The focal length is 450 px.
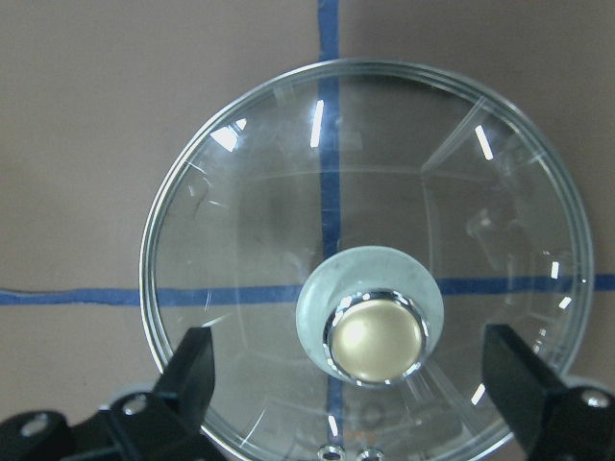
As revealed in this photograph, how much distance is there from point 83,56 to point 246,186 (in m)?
0.11

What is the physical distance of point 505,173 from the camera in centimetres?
25.8

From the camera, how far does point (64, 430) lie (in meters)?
0.10

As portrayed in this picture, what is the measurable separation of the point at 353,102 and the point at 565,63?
118 mm

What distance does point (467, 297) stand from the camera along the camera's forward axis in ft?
0.89

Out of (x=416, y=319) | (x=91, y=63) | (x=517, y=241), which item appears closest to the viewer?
(x=416, y=319)

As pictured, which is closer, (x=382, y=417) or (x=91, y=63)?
(x=91, y=63)

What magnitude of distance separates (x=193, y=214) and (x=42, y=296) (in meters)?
0.11

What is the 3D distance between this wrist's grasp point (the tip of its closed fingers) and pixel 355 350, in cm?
2.7

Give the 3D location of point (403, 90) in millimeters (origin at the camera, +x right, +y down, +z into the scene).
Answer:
(49, -77, 249)

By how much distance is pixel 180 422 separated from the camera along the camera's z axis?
3.73 inches

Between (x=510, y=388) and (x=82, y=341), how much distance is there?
0.832ft

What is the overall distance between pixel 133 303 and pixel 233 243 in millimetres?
73

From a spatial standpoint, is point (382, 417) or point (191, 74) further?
point (382, 417)

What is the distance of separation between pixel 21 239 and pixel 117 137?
8.6cm

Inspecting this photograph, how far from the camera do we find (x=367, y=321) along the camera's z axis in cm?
18.1

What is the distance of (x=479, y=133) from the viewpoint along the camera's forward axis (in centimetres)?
25.4

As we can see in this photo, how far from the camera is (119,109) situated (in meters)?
0.25

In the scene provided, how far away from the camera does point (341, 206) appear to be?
26.2 cm

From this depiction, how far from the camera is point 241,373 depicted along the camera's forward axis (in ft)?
0.93

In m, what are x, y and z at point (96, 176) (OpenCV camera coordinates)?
(-0.126, -0.030, 0.259)

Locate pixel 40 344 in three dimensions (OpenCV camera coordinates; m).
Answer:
(-0.171, 0.072, 0.279)

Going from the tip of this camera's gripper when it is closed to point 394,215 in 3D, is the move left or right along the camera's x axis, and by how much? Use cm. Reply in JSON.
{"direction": "right", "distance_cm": 3.5}

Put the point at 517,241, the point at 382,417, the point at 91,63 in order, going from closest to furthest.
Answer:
the point at 91,63, the point at 517,241, the point at 382,417

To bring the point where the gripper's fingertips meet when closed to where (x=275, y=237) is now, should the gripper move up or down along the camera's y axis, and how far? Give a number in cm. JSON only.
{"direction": "up", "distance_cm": 3.3}

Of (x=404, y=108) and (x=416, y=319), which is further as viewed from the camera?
(x=404, y=108)

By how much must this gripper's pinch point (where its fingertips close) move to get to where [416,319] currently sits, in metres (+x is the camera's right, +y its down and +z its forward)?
(0.029, -0.002, 0.022)
